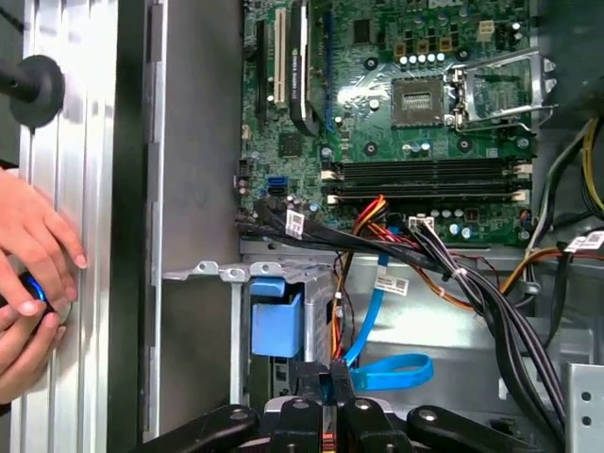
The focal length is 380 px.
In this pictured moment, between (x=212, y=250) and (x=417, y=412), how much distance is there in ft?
0.731

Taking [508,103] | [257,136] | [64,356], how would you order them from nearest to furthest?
[508,103], [257,136], [64,356]

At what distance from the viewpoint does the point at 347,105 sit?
326 millimetres

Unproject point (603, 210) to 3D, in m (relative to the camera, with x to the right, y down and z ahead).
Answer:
(0.207, -0.013, 0.252)

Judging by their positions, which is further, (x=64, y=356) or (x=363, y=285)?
(x=64, y=356)

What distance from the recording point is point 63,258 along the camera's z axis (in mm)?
396

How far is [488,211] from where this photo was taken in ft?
0.969

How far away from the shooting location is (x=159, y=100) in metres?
0.200

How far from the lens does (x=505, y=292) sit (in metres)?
0.275

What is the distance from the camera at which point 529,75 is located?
0.281 metres

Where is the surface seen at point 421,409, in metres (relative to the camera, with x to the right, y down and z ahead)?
(0.036, 0.054, 0.111)

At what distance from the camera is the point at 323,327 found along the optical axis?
0.233 meters

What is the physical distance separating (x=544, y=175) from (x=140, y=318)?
30.5cm

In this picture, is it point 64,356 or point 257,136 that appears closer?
point 257,136

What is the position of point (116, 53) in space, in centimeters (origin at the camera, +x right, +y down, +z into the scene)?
(-9.8, -9.5, 19.9)

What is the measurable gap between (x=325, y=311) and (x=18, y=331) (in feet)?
1.063

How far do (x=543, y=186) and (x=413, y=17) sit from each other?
0.572 feet

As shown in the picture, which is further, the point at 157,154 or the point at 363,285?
the point at 363,285

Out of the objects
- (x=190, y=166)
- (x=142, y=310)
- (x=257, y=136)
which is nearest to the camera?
(x=142, y=310)

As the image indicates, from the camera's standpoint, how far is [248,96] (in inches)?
13.74

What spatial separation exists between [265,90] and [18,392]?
0.408m

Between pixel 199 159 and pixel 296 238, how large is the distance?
0.314 feet

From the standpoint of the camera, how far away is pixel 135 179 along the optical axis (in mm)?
195
